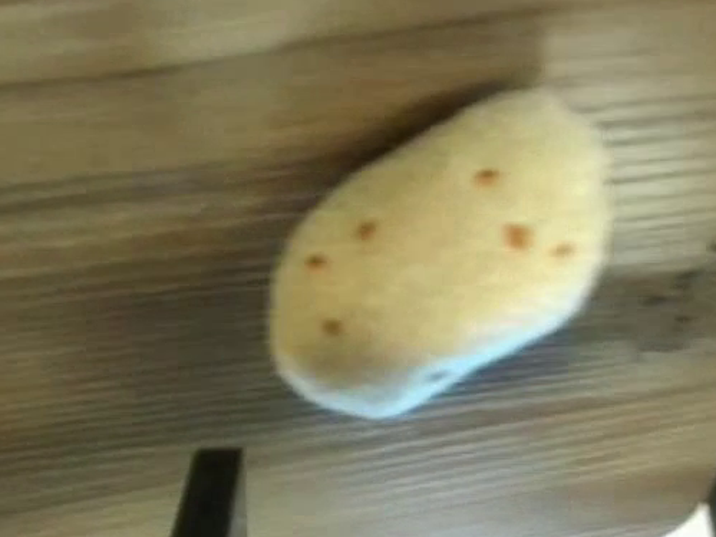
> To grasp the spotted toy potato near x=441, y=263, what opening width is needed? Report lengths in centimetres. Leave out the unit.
3.6
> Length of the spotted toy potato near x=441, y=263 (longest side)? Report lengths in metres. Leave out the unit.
0.061
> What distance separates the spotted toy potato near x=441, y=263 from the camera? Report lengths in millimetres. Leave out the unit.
158
